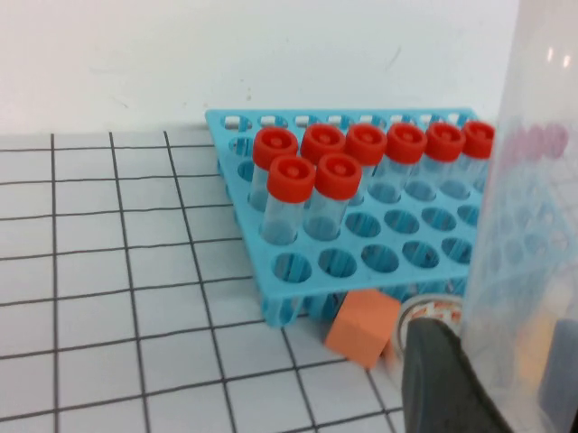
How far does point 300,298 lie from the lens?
0.368 m

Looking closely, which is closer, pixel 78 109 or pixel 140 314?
pixel 140 314

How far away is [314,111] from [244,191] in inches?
6.24

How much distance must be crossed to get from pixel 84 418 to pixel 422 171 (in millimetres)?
293

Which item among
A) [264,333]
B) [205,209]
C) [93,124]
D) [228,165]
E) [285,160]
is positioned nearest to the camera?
[285,160]

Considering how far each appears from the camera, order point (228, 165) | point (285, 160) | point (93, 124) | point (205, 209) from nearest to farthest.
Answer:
point (285, 160)
point (228, 165)
point (205, 209)
point (93, 124)

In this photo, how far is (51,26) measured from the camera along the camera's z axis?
0.430 meters

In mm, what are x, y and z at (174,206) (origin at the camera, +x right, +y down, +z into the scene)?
(-96, -13, 458)

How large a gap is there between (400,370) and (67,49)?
35.6cm

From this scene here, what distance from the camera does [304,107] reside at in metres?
0.572

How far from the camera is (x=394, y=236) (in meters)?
0.405

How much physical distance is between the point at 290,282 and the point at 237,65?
0.815ft

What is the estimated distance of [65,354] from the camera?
33.7 centimetres

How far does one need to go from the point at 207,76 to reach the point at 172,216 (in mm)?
145

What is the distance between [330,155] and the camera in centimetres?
36.2

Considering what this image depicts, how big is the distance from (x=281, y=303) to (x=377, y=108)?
12.46 inches

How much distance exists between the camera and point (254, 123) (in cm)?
48.8

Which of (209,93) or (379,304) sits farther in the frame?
(209,93)

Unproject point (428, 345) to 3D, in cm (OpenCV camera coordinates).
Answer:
(2.5, 2.2, 10.0)

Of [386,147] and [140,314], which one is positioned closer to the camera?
[140,314]

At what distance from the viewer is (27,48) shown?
0.435m

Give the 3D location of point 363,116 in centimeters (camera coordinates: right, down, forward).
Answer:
(7.7, -11.1, 58.0)

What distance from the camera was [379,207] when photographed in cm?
42.8
